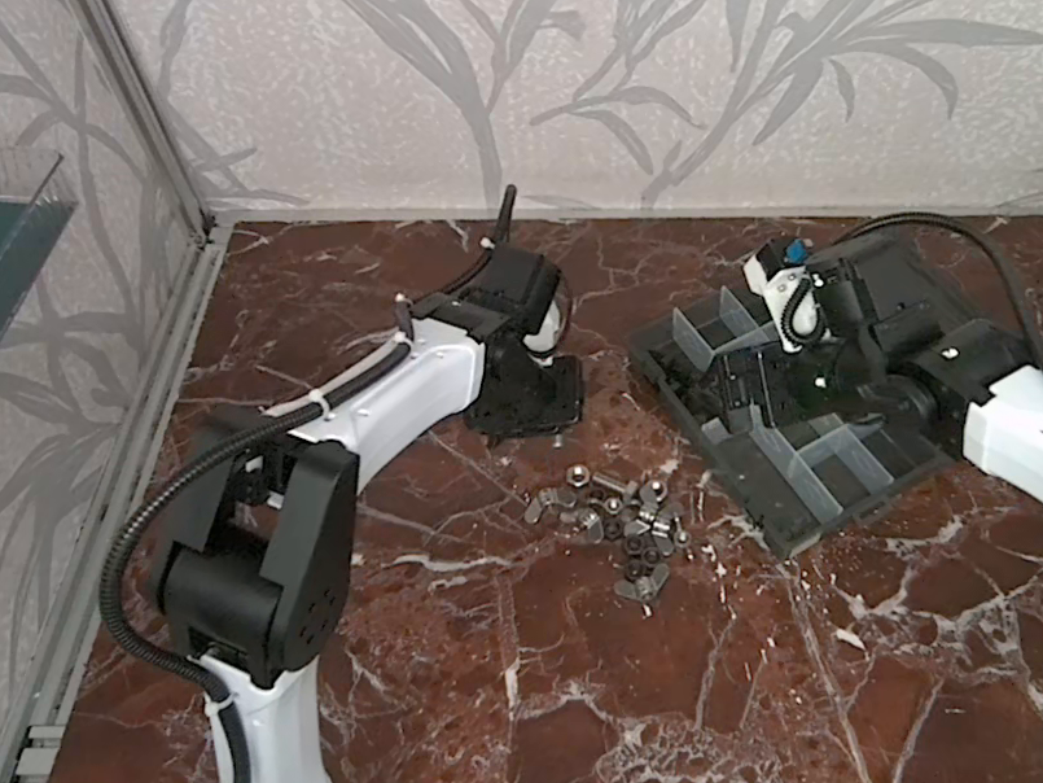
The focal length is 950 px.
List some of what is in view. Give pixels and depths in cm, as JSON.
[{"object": "pile of screws and nuts", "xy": [632, 516], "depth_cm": 96.1}]
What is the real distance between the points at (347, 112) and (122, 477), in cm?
48.7
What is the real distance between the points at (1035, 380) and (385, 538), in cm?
63.5
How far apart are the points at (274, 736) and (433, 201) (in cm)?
80.3
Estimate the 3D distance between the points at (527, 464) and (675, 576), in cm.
19.6
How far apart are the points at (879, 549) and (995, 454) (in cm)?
40.4
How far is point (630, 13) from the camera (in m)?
1.06
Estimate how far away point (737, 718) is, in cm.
84.6
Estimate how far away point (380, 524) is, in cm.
96.7
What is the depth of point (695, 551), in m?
0.93
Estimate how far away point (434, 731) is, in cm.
83.7
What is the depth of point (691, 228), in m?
1.23
